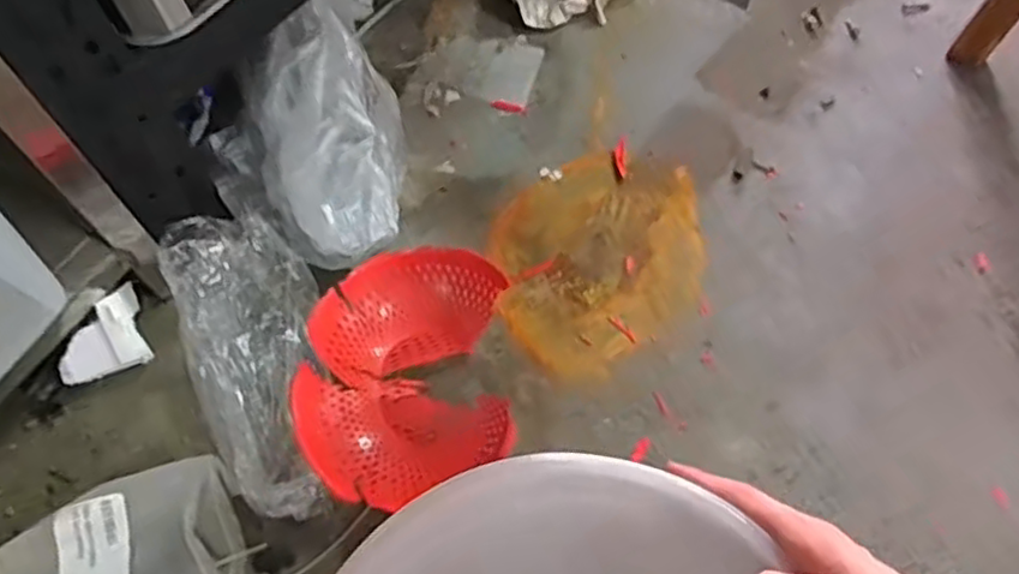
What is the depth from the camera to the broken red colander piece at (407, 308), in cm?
66.3
